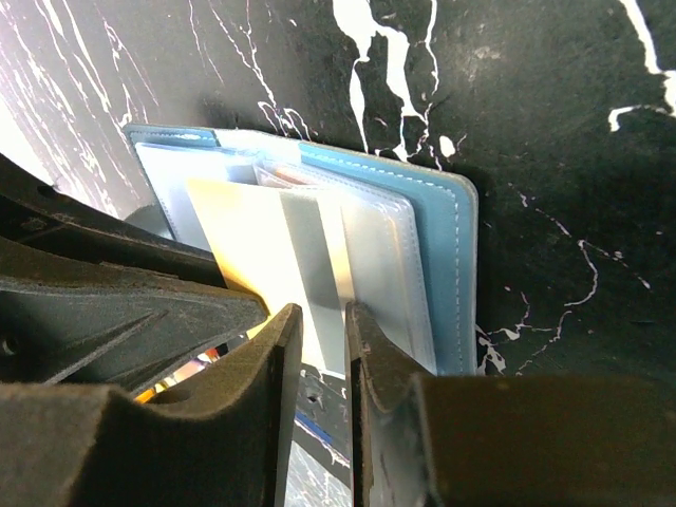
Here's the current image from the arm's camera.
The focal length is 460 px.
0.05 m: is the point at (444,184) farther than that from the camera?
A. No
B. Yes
B
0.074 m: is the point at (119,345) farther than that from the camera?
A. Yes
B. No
A
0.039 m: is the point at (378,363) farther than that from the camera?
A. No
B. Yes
B
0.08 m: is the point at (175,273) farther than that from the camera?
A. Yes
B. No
A
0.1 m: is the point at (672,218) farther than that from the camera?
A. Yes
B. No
B
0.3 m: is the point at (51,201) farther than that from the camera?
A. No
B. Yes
A
